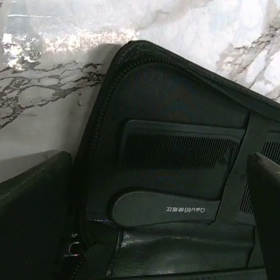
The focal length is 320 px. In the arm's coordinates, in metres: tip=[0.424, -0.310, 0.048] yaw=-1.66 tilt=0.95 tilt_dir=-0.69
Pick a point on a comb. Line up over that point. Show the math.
Comb: at (179, 154)
Where the gripper would land: (137, 153)
Gap right in the image ≈ 0.027 m
Gap up in the image ≈ -0.005 m
Image right, in the arm's axes = (cos(yaw), sin(yaw)) = (cos(-1.66), sin(-1.66)) = (-0.089, -0.996)
Image up, in the arm's axes = (-sin(yaw), cos(yaw)) = (0.996, -0.089)
Move = gap right × image right + gap up × image up = 0.027 × (-0.089, -0.996) + (-0.005) × (0.996, -0.089) = (-0.007, -0.026) m
Target = tip + move = (0.424, -0.310) + (-0.007, -0.026) = (0.417, -0.336) m
Distance to move = √((-0.007)² + (-0.026)²) = 0.027 m
Lined up already (within 0.02 m)? 0.027 ≥ 0.02, so no
